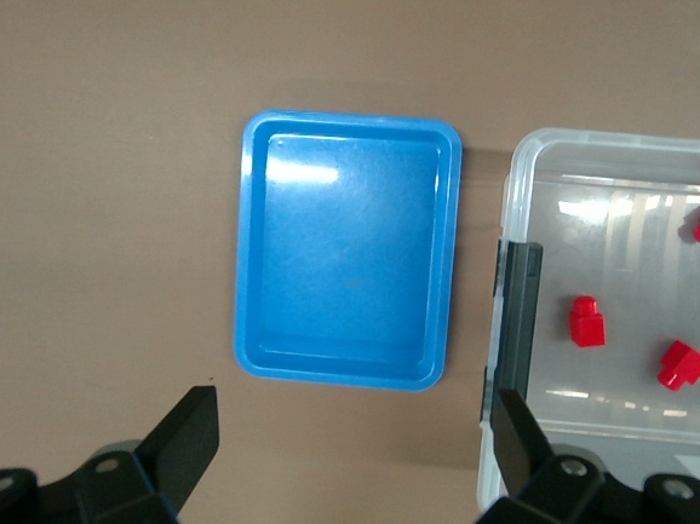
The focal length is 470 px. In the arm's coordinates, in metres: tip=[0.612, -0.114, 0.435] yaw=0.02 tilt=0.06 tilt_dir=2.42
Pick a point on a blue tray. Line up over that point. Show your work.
Blue tray: pixel (348, 203)
Spot straight below the gripper: (392, 269)
Error right in the image ≈ -0.053 m
Error up in the image ≈ 0.085 m
Image right, in the arm's axes = (cos(yaw), sin(yaw)) = (cos(0.02), sin(0.02)) = (1.000, 0.020)
Image up, in the arm's axes = (-sin(yaw), cos(yaw)) = (-0.020, 1.000)
Move = error right × image right + error up × image up = -0.053 × (1.000, 0.020) + 0.085 × (-0.020, 1.000) = (-0.055, 0.084) m
New position = tip + move = (0.612, -0.114) + (-0.055, 0.084) = (0.557, -0.030) m
Length of the move = √((-0.055)² + 0.084²) = 0.100 m
Lined up to begin with (within 0.02 m)? 0.100 ≥ 0.02, so no
